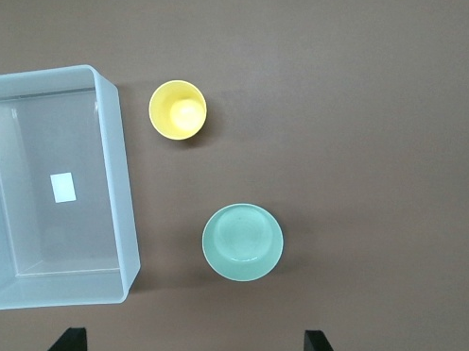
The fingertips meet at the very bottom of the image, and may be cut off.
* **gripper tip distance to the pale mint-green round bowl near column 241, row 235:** 43.0 cm
